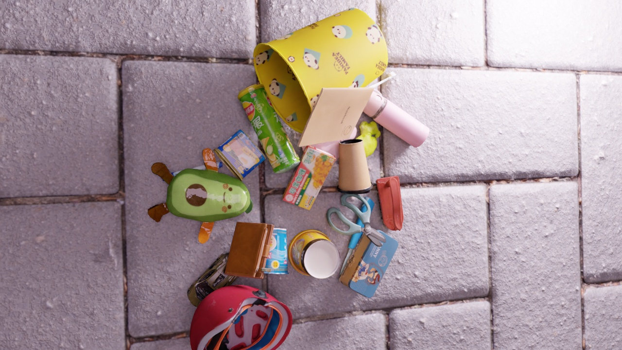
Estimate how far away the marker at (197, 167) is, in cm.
108.4
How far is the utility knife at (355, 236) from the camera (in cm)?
119.1
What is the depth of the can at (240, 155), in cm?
109.5
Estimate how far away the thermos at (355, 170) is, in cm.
114.0
